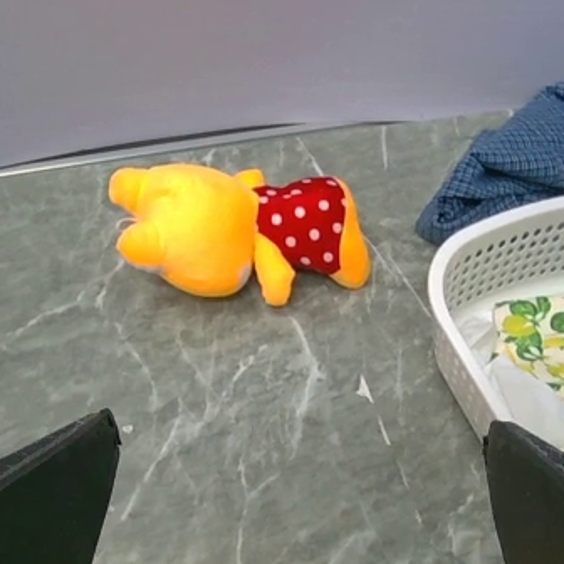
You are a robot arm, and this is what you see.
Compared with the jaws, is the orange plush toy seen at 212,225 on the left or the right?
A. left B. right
A

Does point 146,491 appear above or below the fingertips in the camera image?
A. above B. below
B

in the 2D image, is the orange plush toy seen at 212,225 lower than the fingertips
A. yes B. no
B

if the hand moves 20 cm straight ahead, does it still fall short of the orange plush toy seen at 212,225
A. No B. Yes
B

